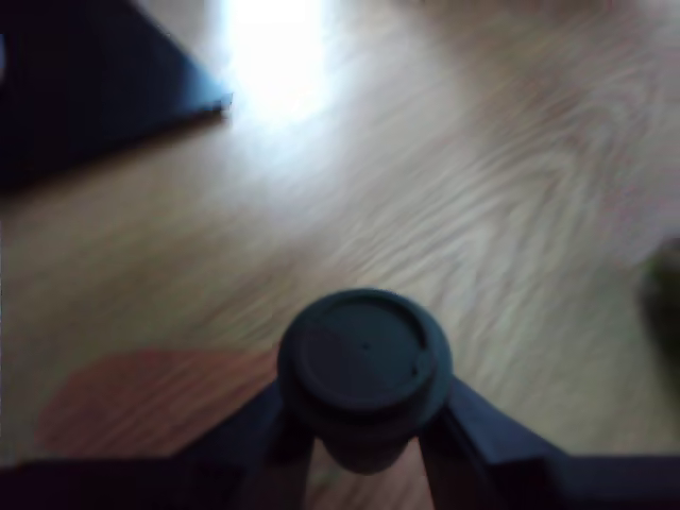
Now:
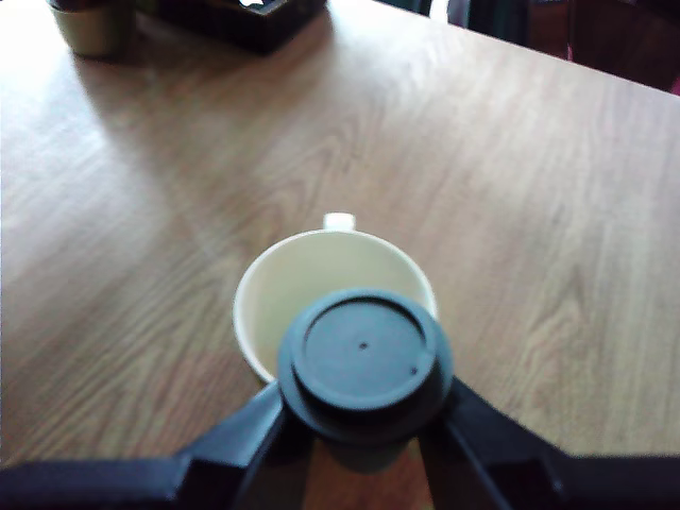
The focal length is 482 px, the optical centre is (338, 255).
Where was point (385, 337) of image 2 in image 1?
moved
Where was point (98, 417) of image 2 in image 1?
[434, 281]
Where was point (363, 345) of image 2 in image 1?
moved
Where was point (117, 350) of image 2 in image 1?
[444, 215]
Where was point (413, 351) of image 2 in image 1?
moved
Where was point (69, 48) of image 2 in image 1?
out of view
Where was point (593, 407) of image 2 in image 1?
out of view
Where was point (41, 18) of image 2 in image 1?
out of view
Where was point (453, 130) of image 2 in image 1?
out of view
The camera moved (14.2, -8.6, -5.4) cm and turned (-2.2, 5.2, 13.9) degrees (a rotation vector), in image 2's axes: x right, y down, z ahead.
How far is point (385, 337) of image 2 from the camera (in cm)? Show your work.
Match in image 1: it moved, so can't triangulate
Estimated depth ≈ 9.0 cm
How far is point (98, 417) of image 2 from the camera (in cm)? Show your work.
Match in image 1: (434, 281)
Lens distortion: small
Corrected for the turn = (434, 281) rotated by (2.2, -5.2, -13.9) degrees = (391, 244)
Parallax in x = 391 − 98 = 293 px
Pixels from centre = 391 − 338 = 53 px
Depth = (focal length × move right − pixels from centre × move ahead) / parallax = (482 × 14.2 − 53 × (-5.4)) / 293 = (6844.4 − (-286.2)) / 293 = 7130.6 / 293 = 24.3 cm
